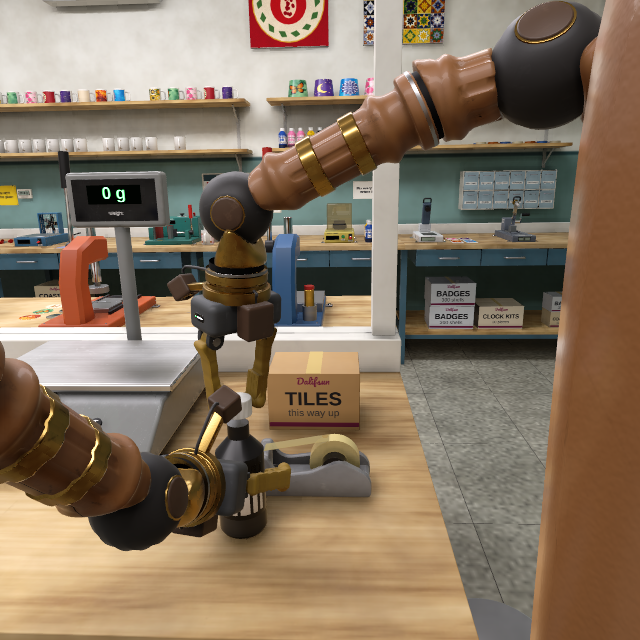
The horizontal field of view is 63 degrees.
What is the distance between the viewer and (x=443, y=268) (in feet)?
13.263

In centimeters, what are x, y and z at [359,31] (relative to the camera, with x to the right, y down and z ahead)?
(27.8, -203.0, 363.7)

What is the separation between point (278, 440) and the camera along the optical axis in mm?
824

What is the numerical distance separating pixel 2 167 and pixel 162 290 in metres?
1.517

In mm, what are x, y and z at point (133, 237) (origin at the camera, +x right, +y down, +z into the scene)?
(-1449, -641, 4018)

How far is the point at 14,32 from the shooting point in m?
3.738

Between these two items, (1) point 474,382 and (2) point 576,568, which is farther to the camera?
(1) point 474,382

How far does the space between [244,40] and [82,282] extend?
9.722 ft

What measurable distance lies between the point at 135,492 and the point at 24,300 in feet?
5.860

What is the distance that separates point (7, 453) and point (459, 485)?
2.094 metres

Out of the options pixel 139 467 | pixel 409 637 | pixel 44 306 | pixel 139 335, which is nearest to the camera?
pixel 139 467

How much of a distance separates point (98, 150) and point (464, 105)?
161.02 inches

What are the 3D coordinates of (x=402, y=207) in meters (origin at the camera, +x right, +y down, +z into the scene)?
(0.628, -0.857, 3.936)

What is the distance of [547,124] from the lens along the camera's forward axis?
42.2 centimetres

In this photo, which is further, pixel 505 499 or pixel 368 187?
pixel 368 187

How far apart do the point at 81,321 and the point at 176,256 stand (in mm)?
2030

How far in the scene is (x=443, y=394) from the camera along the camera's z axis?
3.033 m

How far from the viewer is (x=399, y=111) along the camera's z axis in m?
0.443

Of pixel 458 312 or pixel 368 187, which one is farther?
pixel 368 187

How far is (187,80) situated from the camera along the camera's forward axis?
3770mm

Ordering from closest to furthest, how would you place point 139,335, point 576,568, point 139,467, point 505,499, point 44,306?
point 576,568 → point 139,467 → point 139,335 → point 44,306 → point 505,499

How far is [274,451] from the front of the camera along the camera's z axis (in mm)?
709

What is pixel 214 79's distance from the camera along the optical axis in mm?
3761
